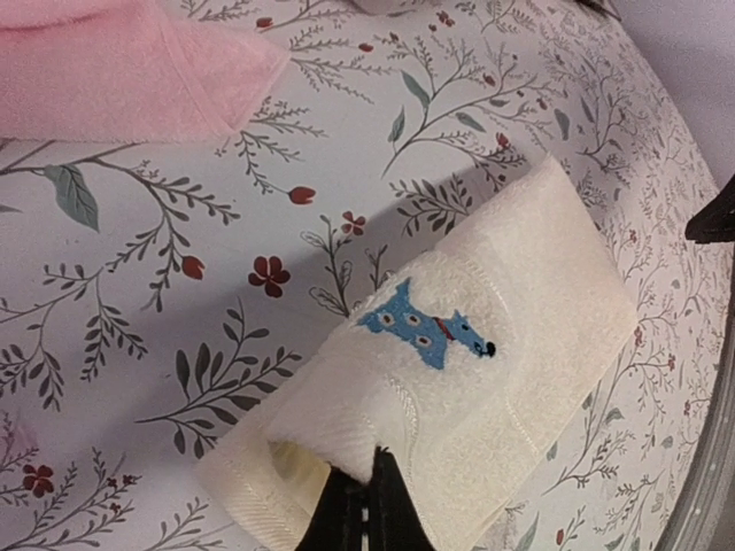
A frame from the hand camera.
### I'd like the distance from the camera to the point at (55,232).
122 millimeters

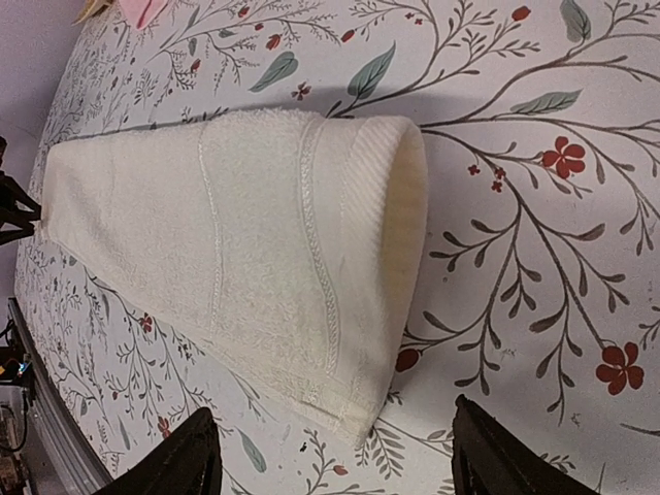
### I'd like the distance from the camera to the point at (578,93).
101 millimeters

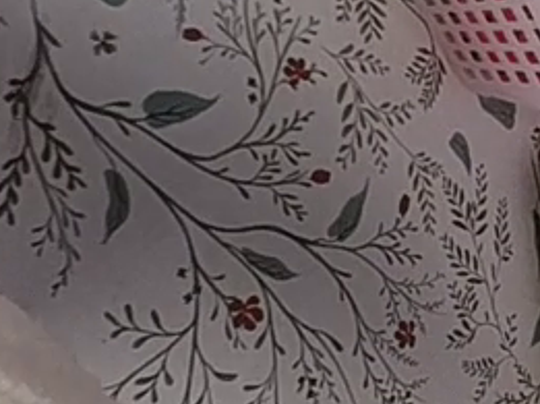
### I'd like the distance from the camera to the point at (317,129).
311 millimeters

